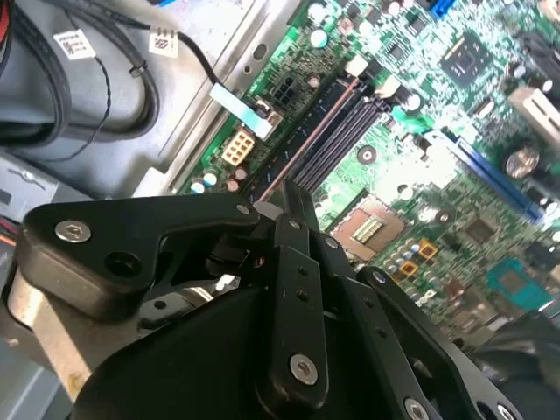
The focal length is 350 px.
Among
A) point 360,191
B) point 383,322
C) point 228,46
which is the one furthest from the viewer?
point 360,191

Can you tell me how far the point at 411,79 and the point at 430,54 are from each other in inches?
0.59

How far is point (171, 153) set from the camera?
8.55 inches

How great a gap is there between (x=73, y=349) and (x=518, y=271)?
0.278 meters

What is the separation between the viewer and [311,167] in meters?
0.206

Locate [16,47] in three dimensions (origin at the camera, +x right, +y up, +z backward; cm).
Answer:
(-13.9, 8.6, -18.1)

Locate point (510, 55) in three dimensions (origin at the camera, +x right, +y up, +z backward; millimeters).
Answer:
(126, 84, -187)

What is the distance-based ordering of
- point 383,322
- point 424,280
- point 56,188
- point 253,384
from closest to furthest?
point 253,384, point 383,322, point 56,188, point 424,280

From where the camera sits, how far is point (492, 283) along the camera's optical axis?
10.07 inches

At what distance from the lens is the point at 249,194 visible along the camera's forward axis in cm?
19.9

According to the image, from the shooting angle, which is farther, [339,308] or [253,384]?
[339,308]

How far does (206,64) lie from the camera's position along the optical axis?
0.581ft

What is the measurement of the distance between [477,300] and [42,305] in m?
0.282

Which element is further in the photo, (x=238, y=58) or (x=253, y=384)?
(x=238, y=58)

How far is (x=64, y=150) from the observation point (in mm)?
211

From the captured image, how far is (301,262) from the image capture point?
0.095 m

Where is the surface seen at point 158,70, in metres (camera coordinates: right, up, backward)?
(-0.068, 0.078, -0.194)

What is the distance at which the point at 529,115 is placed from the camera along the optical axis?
0.632 feet

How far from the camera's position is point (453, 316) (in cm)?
27.9

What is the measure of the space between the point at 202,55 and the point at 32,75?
0.316ft

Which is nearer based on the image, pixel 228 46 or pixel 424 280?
pixel 228 46

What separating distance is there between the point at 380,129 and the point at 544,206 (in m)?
0.126
